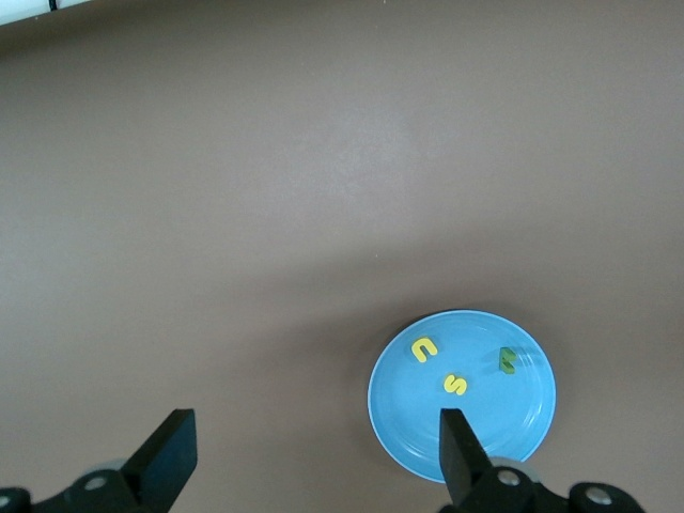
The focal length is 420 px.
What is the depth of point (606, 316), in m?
0.441
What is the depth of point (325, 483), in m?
0.483
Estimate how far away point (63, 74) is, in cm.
43.7
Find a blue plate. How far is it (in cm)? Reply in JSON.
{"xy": [468, 360], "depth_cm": 44.9}
